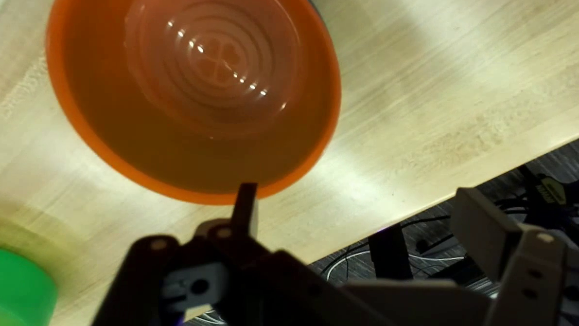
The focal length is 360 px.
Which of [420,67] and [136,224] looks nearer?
[420,67]

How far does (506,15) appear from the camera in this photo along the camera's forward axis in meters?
0.179

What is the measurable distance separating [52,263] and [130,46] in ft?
0.751

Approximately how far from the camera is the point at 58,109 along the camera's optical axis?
22.0 cm

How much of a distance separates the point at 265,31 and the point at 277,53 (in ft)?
0.041

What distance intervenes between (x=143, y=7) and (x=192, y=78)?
0.135 feet

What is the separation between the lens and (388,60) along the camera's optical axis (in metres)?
0.194

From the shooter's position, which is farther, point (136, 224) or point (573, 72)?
point (136, 224)

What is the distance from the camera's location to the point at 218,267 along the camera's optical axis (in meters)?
0.108

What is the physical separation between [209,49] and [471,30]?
0.450 feet

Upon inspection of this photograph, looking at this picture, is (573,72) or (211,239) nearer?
(211,239)

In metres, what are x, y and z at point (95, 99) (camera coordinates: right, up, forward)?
(-0.091, 0.030, 0.167)

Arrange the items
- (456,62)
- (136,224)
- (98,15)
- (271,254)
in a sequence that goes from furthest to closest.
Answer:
1. (136,224)
2. (456,62)
3. (98,15)
4. (271,254)

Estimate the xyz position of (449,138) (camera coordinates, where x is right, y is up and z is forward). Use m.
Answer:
(0.099, 0.015, 0.220)

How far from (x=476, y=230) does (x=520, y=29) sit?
113 millimetres

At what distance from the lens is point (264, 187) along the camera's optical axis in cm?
18.3

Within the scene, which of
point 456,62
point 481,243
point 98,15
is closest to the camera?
point 481,243

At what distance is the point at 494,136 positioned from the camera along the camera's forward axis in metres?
0.217

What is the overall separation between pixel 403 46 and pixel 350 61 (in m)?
0.029

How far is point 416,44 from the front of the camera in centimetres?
18.8

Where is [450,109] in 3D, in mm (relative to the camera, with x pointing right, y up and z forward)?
(95, 31, 209)

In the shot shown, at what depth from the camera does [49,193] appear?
0.262 m

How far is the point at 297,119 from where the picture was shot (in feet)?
0.646
